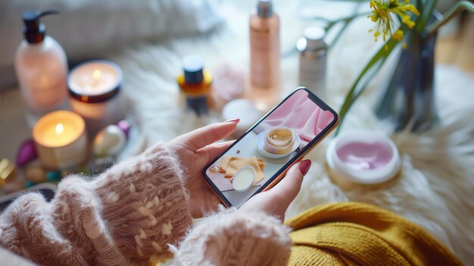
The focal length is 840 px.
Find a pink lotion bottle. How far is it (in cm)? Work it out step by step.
Position in the image: (41, 67)
Endpoints: (35, 11), (45, 113)
Apparent size = √((45 − 35)² + (113 − 11)²) = 102 px
Physical size ≈ 14.4 cm
Distance from the camera = focal length × physical size ÷ apparent size = 840 × 14.4 ÷ 102 = 118.6 cm
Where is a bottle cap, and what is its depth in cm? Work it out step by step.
Position in the image: (35, 25)
Endpoints: (28, 42), (41, 11)
Apparent size = √((41 − 28)² + (42 − 11)²) = 34 px
Physical size ≈ 4.5 cm
Distance from the camera = focal length × physical size ÷ apparent size = 840 × 4.5 ÷ 34 = 111.2 cm
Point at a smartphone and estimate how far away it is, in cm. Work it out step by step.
Position in the image: (270, 148)
Endpoints: (216, 192), (325, 104)
Apparent size = √((325 − 216)² + (192 − 104)²) = 140 px
Physical size ≈ 16.2 cm
Distance from the camera = focal length × physical size ÷ apparent size = 840 × 16.2 ÷ 140 = 97.2 cm
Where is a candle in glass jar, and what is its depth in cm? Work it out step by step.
Position in the image: (97, 93)
Endpoints: (90, 61), (103, 127)
Apparent size = √((103 − 90)² + (127 − 61)²) = 67 px
Physical size ≈ 9.8 cm
Distance from the camera = focal length × physical size ÷ apparent size = 840 × 9.8 ÷ 67 = 122.9 cm
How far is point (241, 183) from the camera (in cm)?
95.7
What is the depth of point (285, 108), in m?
0.997
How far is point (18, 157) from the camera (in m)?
1.186
